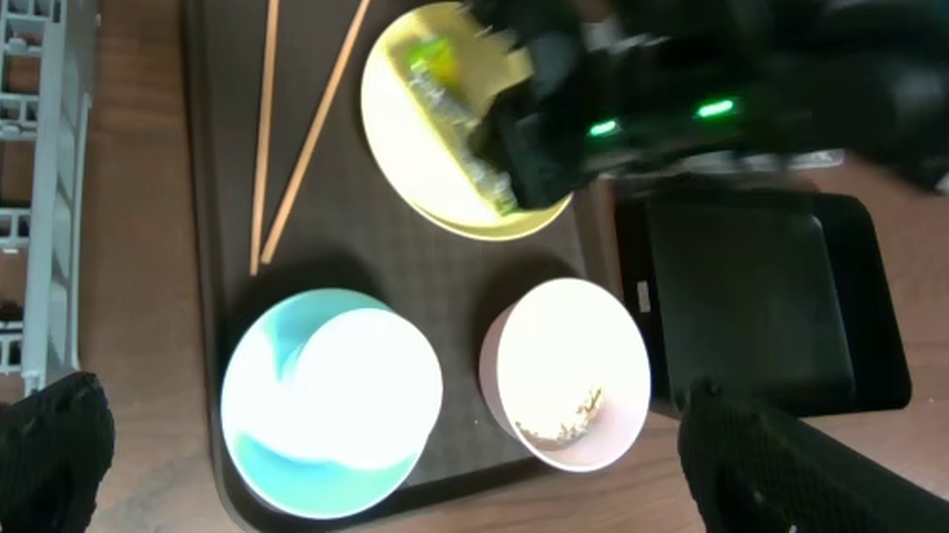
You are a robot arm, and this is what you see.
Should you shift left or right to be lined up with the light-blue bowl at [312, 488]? left
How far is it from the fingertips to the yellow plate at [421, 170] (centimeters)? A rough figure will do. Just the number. 36
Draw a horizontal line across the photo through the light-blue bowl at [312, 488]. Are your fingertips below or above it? above
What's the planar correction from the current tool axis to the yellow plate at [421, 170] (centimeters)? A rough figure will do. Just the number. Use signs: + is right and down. [2, 11]
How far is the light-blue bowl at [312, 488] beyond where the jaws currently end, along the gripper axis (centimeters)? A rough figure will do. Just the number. 17
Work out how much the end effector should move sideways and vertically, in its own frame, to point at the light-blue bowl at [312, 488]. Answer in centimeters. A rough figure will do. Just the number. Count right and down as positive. [-4, 23]
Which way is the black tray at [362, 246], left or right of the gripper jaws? left
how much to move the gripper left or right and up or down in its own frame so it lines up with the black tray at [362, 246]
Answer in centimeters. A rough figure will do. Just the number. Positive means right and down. [-2, 15]
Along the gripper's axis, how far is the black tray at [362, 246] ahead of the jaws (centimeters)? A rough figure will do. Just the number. 29
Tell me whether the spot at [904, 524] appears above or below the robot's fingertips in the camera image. below
